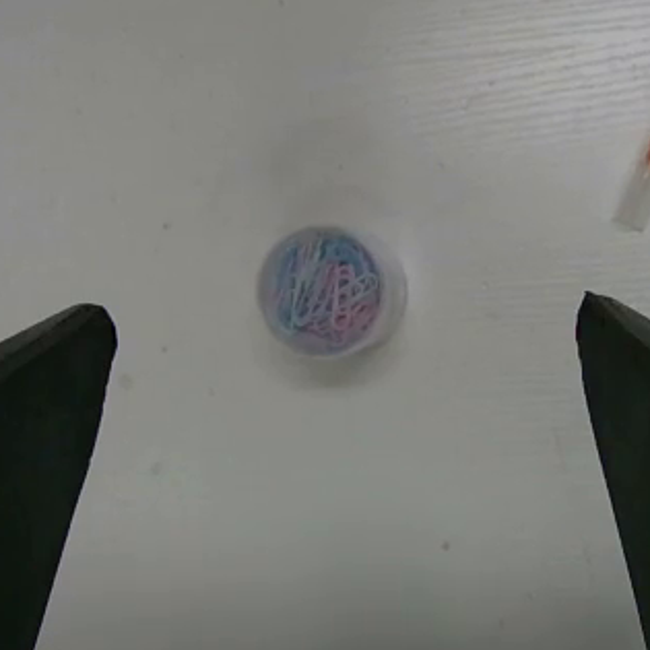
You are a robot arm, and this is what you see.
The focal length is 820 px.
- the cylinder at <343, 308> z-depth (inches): 13.8
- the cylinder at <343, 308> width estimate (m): 0.060
